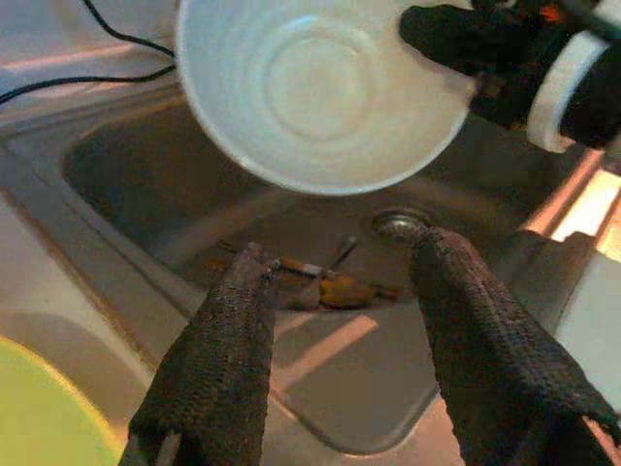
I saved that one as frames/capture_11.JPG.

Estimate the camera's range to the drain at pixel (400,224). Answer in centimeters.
55.9 centimetres
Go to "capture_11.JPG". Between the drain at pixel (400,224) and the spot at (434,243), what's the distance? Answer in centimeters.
47.4 centimetres
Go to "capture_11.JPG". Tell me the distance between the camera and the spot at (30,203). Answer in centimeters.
25.7 centimetres
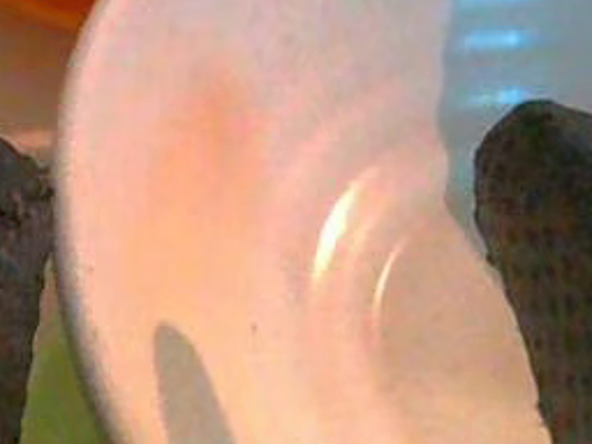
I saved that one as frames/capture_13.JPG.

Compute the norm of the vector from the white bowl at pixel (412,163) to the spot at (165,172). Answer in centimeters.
6.0 centimetres
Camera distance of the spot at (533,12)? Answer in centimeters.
16.9 centimetres
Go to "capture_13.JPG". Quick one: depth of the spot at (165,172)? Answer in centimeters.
13.0 centimetres
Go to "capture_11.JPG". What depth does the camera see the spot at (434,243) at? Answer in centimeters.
9.4 centimetres
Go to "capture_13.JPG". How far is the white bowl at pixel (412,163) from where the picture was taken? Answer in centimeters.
17.6 centimetres
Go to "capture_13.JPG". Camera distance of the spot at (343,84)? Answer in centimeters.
16.3 centimetres
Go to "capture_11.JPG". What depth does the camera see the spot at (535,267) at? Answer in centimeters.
19.5 centimetres
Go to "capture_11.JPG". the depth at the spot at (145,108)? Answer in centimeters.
39.8 centimetres
